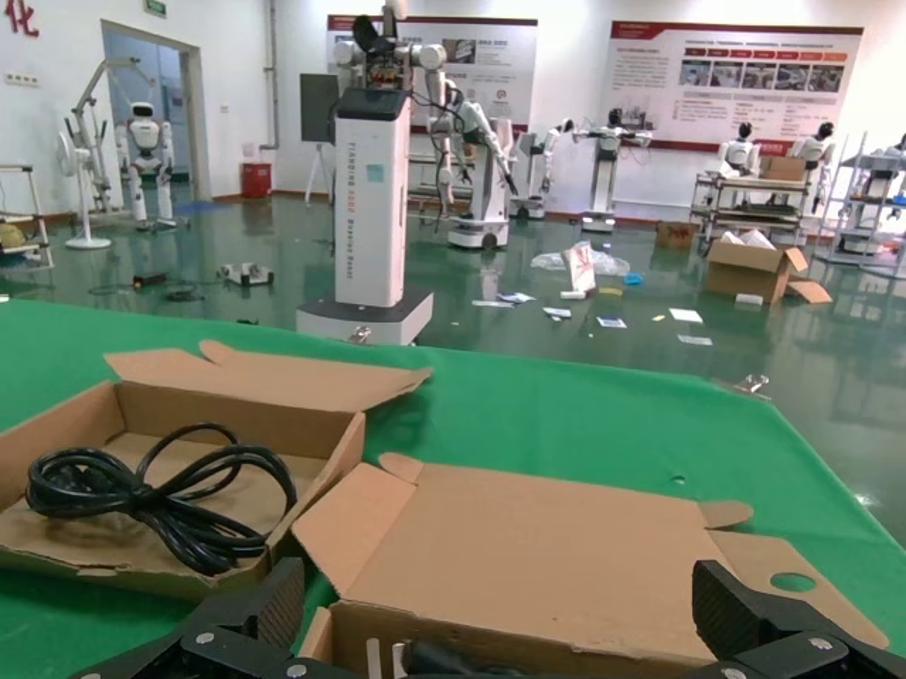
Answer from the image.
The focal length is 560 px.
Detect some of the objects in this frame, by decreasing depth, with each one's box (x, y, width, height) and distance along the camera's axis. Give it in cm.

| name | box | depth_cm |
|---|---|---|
| red box | [241, 163, 31, 35] | 693.7 |
| white mobile robot | [511, 119, 64, 100] | 627.6 |
| wall poster board | [327, 16, 211, 114] | 616.1 |
| white humanoid robot | [573, 109, 80, 124] | 615.8 |
| wall poster board | [604, 21, 260, 133] | 593.5 |
| white humanoid robot | [116, 102, 60, 127] | 542.1 |
| white humanoid robot | [706, 122, 54, 86] | 522.3 |
| white humanoid robot | [789, 122, 46, 90] | 503.9 |
| white humanoid robot | [429, 81, 88, 168] | 503.5 |
| white standing fan | [57, 132, 55, 117] | 498.0 |
| clear plastic bag | [531, 250, 99, 26] | 473.2 |
| open cardboard box | [705, 240, 127, 64] | 430.5 |
| white humanoid robot | [296, 3, 150, 341] | 269.6 |
| open cardboard box | [0, 341, 430, 259] | 50.0 |
| coiled black cable | [25, 423, 271, 153] | 40.0 |
| open cardboard box | [293, 454, 593, 224] | 34.7 |

